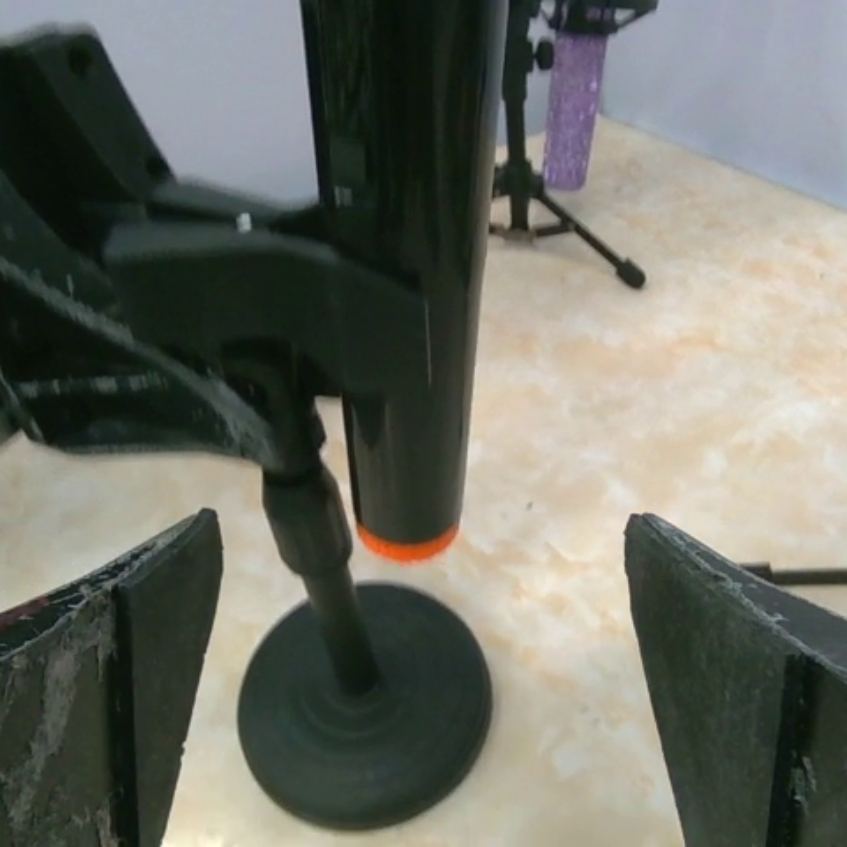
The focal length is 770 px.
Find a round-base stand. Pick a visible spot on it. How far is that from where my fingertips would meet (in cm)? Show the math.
Where the fingertips would meet: at (423, 534), depth: about 14.9 cm
Round-base stand: at (362, 715), depth: about 31.8 cm
Forward = object depth - fingertip depth = 31.8 - 14.9 = 16.9 cm
Right of the fingertips: about -3.0 cm
Down from the fingertips: about 9.9 cm
Total distance = sqrt(forward^2 + right^2 + down^2) = sqrt(16.9^2 + (-3.0)^2 + 9.9^2) = 19.8 cm
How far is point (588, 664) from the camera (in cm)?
34.0
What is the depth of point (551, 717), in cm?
32.4
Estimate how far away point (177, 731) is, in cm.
12.2
